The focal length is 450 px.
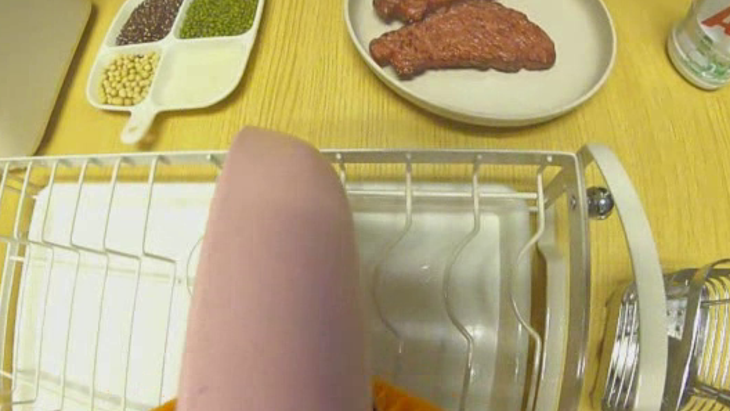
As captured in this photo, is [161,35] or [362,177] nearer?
[362,177]

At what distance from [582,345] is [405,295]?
0.116m

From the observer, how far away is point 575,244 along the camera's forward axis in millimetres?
200

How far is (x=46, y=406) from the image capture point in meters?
0.263

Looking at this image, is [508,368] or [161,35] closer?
[508,368]

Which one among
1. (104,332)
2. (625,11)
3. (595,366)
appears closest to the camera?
(595,366)

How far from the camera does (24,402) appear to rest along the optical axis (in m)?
0.256

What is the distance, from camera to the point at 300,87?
326mm

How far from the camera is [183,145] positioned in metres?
0.321

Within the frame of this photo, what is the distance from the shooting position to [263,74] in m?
0.336

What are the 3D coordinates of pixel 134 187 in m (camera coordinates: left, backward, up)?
(0.171, -0.307, 0.016)

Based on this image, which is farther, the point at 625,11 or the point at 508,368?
the point at 625,11

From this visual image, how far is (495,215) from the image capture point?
0.272 meters

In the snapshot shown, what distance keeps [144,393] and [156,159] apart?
0.188 meters

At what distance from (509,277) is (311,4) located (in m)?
0.294

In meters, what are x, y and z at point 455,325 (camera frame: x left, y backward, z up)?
(-0.055, -0.253, -0.079)

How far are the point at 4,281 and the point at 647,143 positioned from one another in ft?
1.703

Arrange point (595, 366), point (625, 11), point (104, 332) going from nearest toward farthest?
point (595, 366)
point (104, 332)
point (625, 11)

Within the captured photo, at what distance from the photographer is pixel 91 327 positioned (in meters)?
0.282

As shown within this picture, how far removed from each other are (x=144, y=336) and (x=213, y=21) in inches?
11.87

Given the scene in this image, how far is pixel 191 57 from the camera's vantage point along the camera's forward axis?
13.38 inches

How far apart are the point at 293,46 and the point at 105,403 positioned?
0.352m

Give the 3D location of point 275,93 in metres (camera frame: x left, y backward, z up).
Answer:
(0.065, -0.328, 0.097)
